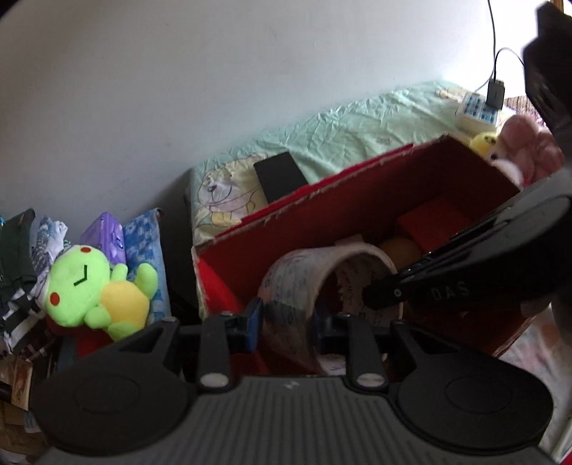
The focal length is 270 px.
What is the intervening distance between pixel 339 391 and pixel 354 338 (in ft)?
0.078

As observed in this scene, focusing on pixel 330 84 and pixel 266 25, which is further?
pixel 330 84

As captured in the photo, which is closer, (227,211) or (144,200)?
(227,211)

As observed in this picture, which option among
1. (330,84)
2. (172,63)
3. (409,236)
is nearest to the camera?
(409,236)

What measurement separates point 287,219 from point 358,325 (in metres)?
0.164

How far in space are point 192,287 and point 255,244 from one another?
60.0 centimetres

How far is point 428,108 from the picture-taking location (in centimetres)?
51.5

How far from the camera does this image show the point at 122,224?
0.594 metres

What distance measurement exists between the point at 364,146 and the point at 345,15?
1.041 ft

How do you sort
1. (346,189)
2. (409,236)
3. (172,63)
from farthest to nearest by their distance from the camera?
(172,63)
(409,236)
(346,189)

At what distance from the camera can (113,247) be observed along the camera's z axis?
0.411 meters

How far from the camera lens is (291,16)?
403mm

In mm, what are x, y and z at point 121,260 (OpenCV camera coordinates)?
(-326, 40, 415)

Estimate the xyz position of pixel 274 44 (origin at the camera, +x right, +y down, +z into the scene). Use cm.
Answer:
(-4.9, -39.8, 43.9)

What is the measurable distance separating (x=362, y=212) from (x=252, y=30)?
43.4cm

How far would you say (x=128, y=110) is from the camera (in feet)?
1.382

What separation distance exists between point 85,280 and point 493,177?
50.1cm

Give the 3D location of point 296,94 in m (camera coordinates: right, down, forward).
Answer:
(-0.003, -0.325, 0.538)

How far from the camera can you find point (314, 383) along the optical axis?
6.0 centimetres

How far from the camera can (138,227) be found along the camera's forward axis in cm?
49.1

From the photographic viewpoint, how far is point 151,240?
45.5 centimetres

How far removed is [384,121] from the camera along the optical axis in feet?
1.671

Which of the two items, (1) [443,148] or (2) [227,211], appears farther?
(2) [227,211]
